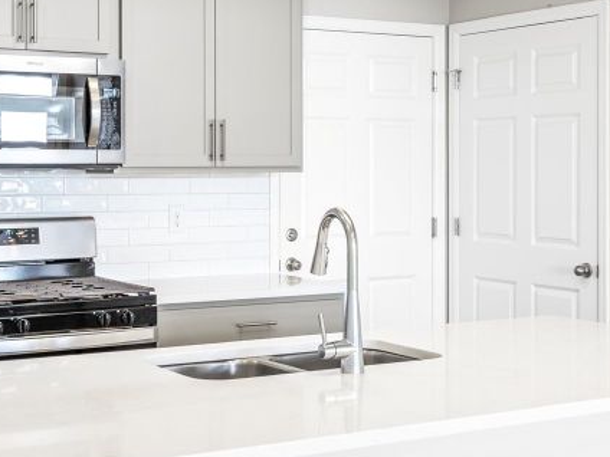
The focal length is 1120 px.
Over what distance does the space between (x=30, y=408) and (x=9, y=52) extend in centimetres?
212

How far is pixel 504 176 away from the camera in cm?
516

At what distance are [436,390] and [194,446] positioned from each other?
685 millimetres

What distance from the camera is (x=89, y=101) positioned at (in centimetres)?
407

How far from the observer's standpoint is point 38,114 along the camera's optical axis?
3.99 metres

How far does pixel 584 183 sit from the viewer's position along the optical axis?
478cm

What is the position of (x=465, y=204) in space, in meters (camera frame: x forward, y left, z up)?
(5.37, -0.76, 0.11)

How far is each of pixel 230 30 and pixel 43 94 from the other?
32.8 inches

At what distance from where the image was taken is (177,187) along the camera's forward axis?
473 cm

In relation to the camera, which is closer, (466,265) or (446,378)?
(446,378)

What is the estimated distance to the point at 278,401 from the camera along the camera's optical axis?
225 cm

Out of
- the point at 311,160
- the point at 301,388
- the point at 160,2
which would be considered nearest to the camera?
the point at 301,388

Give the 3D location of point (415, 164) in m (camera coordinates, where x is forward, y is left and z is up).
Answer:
(5.36, -0.52, 0.31)

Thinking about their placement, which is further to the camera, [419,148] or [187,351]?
[419,148]

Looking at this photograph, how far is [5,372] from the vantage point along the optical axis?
8.11ft

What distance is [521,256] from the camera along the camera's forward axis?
510cm

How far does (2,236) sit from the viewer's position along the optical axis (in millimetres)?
4235

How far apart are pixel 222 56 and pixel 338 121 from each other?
0.89 m

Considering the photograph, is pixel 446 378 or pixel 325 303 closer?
pixel 446 378

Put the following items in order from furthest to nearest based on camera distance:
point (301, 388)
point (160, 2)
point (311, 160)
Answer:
point (311, 160), point (160, 2), point (301, 388)

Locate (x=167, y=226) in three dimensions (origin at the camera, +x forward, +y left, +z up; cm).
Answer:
(471, 58, 1)

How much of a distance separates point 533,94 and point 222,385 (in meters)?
3.02

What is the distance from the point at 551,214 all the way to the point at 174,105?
174cm
